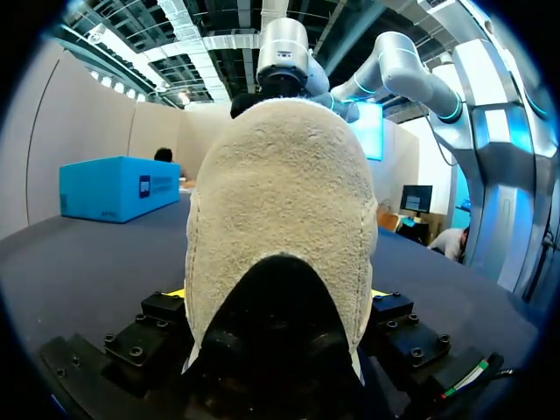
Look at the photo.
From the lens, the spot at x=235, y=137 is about 0.05 m away.
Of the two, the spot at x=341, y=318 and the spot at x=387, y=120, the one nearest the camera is the spot at x=341, y=318.
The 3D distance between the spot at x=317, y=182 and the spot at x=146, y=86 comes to 6.00 m.
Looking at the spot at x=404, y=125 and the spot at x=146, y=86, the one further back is the spot at x=146, y=86.
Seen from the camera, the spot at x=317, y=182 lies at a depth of 0.05 m.
